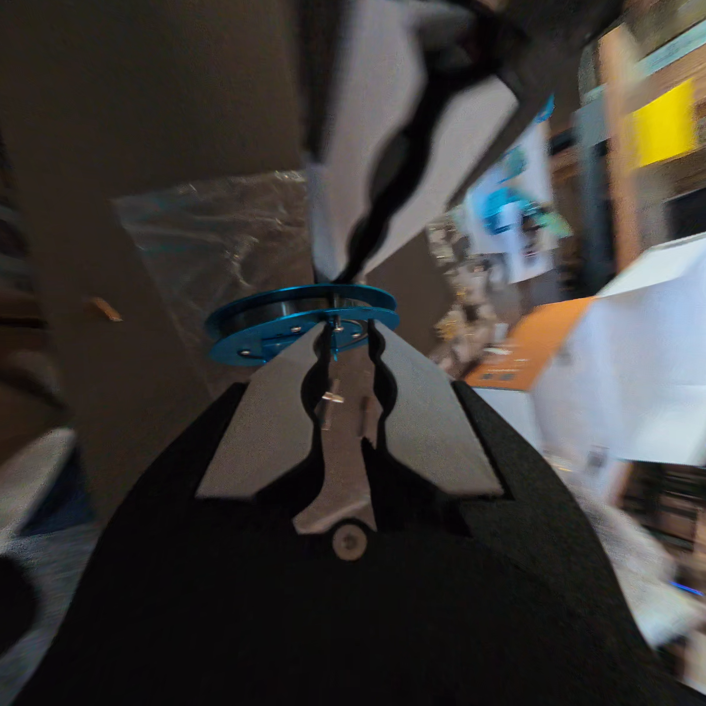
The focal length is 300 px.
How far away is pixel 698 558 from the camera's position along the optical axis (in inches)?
116.36

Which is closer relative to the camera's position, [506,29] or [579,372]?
[506,29]

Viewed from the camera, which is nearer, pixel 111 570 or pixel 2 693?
pixel 111 570

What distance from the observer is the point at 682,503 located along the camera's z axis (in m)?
2.79

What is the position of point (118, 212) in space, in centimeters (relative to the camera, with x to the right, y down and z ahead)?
(-14.8, -8.9, 18.7)

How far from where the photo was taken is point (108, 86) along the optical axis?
0.19m

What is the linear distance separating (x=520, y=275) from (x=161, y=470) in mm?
522

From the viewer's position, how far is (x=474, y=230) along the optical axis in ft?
1.37

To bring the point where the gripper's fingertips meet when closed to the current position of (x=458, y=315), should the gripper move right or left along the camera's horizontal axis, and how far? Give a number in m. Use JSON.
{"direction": "right", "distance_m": 0.139}

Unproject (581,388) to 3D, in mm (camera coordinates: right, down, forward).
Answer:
(372, 58, 482)

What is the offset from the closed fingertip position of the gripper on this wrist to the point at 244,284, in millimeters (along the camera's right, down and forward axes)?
(-84, -38, 79)

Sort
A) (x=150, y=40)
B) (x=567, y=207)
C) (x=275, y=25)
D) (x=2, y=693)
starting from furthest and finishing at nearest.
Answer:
(x=567, y=207) > (x=2, y=693) > (x=275, y=25) > (x=150, y=40)

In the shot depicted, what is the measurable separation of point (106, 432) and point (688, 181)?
5253 mm

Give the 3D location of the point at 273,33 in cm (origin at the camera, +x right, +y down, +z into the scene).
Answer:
(-6.8, -27.4, 25.4)

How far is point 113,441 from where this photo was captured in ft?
0.59

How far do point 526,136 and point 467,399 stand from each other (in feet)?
2.11

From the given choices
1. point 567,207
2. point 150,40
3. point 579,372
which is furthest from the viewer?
point 567,207

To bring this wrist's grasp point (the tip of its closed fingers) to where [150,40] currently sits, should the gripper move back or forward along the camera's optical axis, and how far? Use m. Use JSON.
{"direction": "forward", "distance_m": 0.050}

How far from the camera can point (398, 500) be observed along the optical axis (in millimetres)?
301

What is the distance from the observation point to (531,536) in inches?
2.20

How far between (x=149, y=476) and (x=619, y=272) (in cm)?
147.8

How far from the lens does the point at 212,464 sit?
6.9 cm

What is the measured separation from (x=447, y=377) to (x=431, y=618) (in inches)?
2.55

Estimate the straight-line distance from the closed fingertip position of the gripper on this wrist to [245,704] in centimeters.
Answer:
13.0

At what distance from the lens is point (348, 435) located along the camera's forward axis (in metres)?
0.28

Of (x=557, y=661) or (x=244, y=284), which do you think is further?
(x=244, y=284)

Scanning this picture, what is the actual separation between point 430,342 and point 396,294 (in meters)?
0.08
